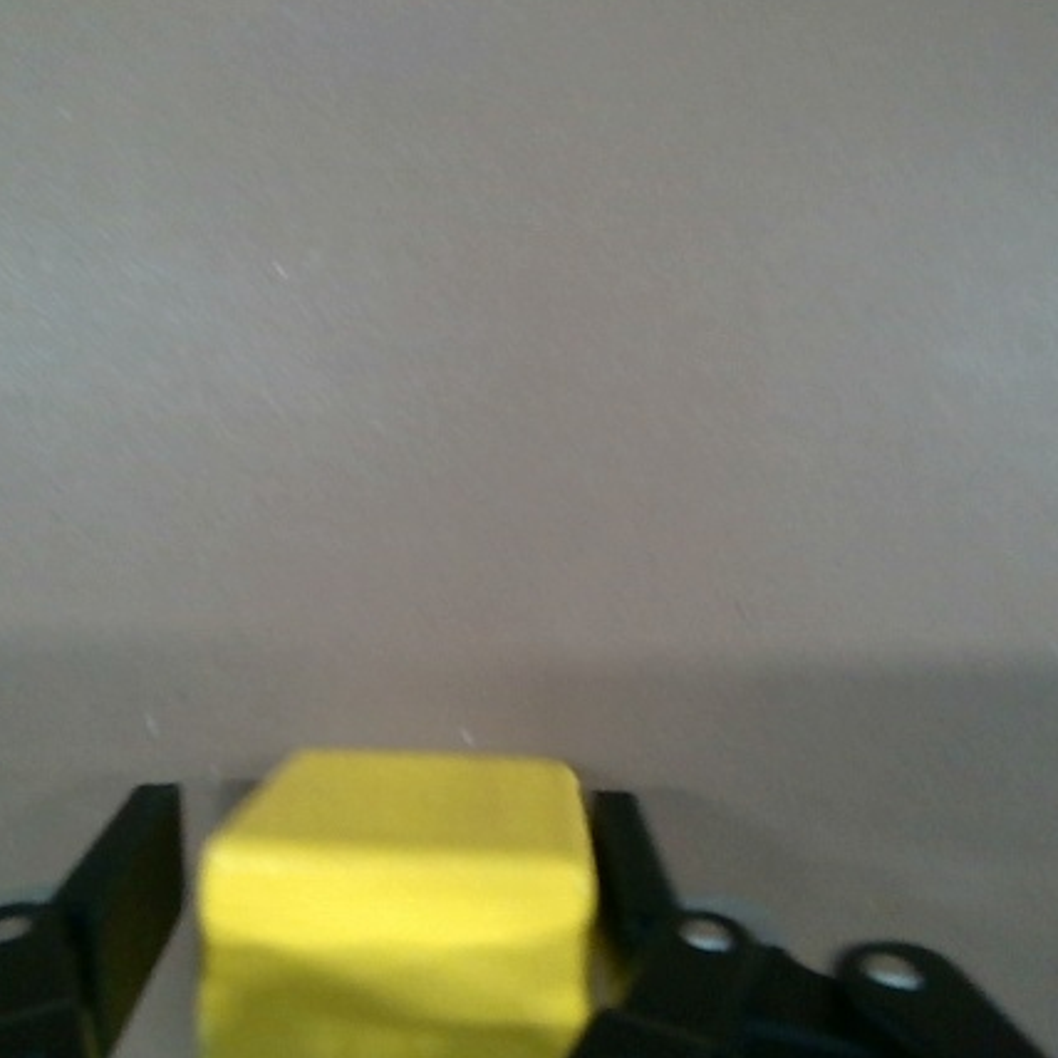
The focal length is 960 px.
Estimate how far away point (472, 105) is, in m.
0.166
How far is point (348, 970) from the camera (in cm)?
11.3
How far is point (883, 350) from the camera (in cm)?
16.0
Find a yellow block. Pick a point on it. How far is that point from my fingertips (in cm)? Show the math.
Where the fingertips would meet: at (391, 836), depth ≈ 16.4 cm
Yellow block: at (402, 903), depth ≈ 11.4 cm
Ahead = object depth - fingertip depth = 11.4 - 16.4 = -5.0 cm
Right of the fingertips ≈ 0.5 cm
Down from the fingertips ≈ -1.0 cm
Total distance = √(ahead² + right² + down²) = √((-5.0)² + 0.5² + (-1.0)²) = 5.1 cm
